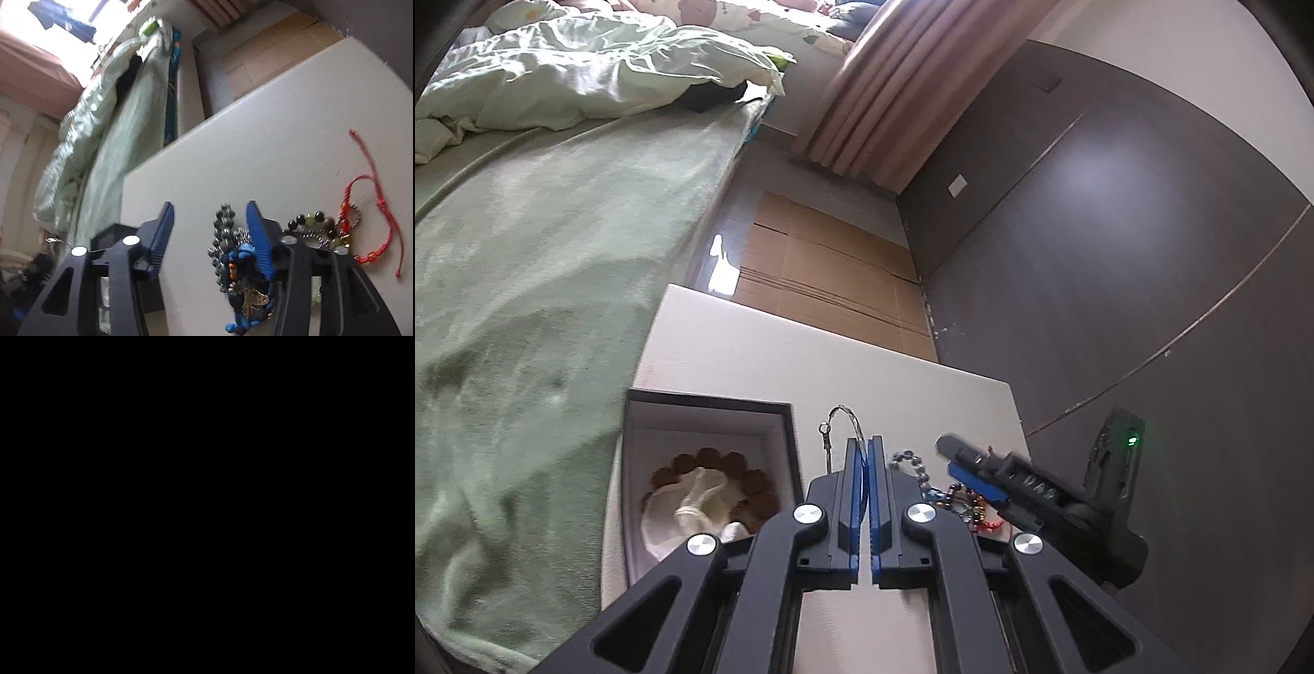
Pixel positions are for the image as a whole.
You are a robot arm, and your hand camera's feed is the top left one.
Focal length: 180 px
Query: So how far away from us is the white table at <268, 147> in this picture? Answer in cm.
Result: Around 17.1 cm
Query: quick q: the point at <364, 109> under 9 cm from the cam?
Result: Nope
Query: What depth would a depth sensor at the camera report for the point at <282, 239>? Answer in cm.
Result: Around 7.8 cm
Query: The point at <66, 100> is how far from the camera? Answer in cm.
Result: Around 152.5 cm
